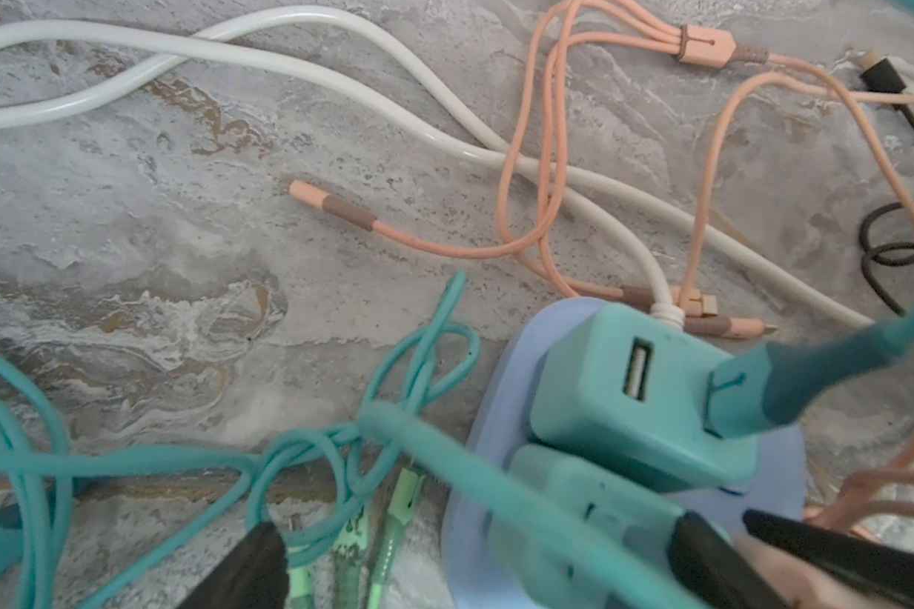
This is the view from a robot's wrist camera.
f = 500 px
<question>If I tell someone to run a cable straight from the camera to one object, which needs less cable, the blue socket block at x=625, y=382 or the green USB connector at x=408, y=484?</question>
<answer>The blue socket block.</answer>
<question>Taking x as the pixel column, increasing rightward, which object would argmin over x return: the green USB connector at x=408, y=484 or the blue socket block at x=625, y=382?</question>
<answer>The green USB connector.</answer>
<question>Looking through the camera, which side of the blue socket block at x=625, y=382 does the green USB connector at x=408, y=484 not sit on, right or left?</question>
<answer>Right.</answer>
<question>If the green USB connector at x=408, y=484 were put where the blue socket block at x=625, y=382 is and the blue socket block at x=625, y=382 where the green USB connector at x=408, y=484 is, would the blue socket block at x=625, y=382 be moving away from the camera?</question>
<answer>Yes.</answer>
